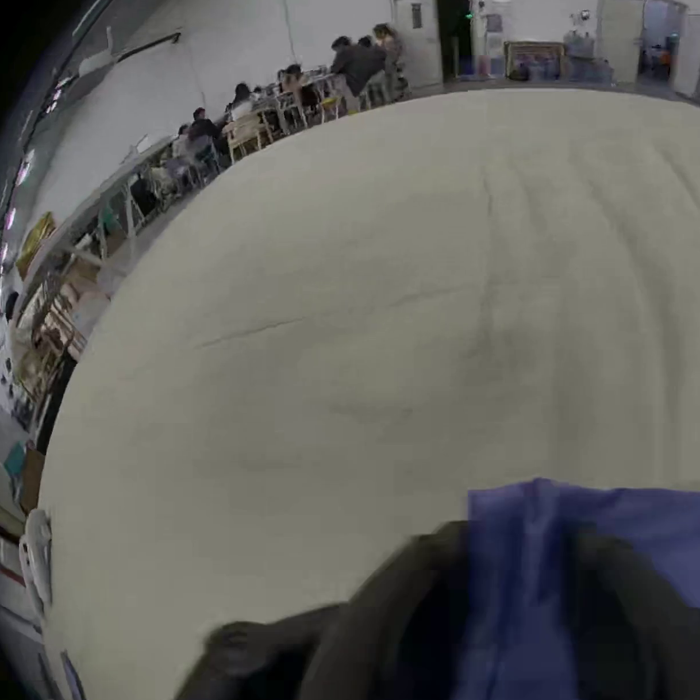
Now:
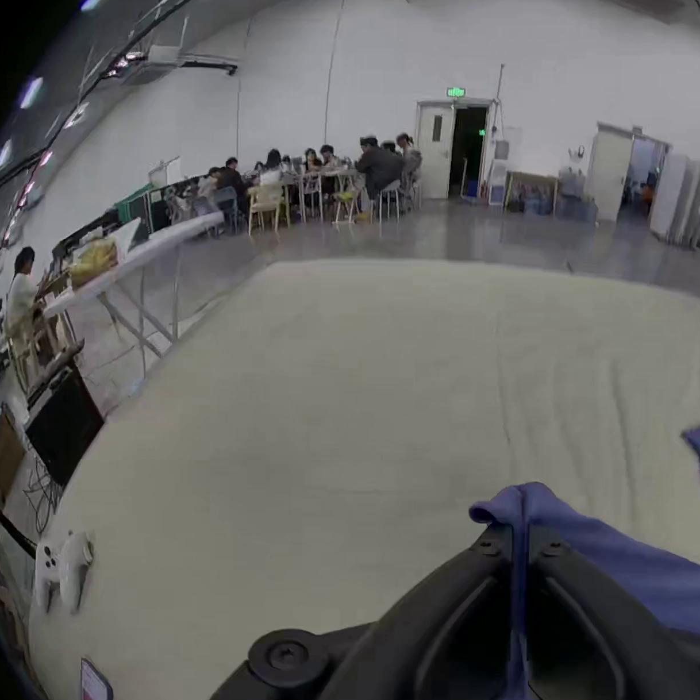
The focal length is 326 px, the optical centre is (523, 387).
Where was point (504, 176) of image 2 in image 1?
[501, 47]
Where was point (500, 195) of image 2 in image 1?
[499, 67]
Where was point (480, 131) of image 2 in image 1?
[466, 14]
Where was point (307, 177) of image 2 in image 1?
[283, 96]
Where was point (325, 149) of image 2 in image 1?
[295, 68]
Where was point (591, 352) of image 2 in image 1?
[623, 131]
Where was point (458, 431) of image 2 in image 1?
[404, 212]
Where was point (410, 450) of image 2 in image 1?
[322, 253]
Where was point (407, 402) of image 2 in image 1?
[337, 203]
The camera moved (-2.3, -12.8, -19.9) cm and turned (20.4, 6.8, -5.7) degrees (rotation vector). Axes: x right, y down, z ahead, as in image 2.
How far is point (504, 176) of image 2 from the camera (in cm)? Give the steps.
Same point in image 1: (501, 47)
Lens distortion: too large to triangulate
Depth ≈ 555.3 cm
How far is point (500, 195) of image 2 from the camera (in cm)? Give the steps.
Same point in image 1: (499, 67)
Lens distortion: too large to triangulate
Depth ≈ 573.6 cm
